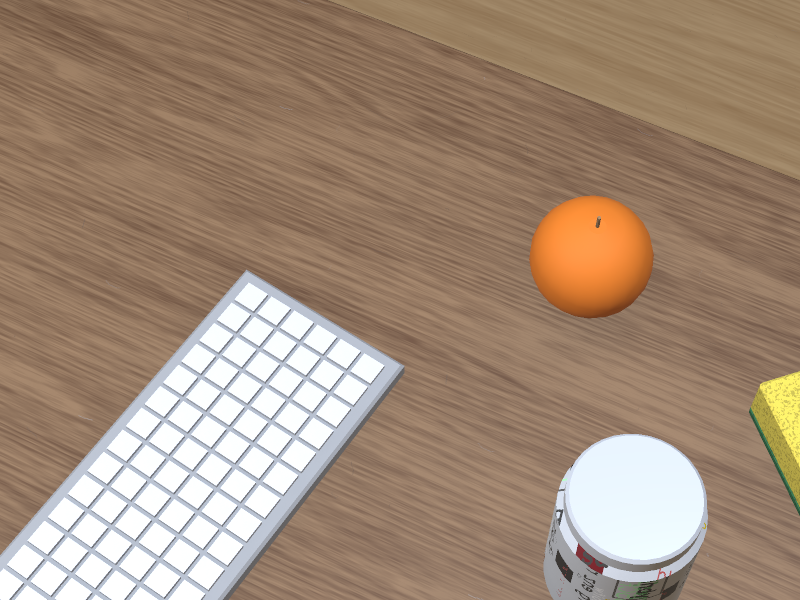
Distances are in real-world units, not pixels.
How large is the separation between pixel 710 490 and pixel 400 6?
134.3 cm

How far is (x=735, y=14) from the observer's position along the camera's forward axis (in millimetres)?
2264

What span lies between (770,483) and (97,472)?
42.8cm

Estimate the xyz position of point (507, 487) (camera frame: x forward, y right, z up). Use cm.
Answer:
(104.8, 6.9, -12.0)

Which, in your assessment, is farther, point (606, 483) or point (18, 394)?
point (18, 394)

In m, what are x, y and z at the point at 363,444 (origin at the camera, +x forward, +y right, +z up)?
(1.063, -0.024, -0.093)

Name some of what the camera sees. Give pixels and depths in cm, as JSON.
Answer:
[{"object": "jar", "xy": [626, 522], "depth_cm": 91.2}]

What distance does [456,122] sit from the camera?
3.916ft

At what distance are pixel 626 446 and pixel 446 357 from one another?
0.193 meters

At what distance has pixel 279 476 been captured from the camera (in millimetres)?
1033

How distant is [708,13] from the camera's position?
2.265m

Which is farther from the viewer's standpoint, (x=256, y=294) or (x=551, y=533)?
(x=256, y=294)

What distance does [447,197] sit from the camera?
116.1 cm

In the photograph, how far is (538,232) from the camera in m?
1.081

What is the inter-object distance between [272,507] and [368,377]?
0.109 metres

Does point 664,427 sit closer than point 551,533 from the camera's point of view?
No

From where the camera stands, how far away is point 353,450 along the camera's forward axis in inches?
41.77

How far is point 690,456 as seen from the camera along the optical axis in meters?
1.060
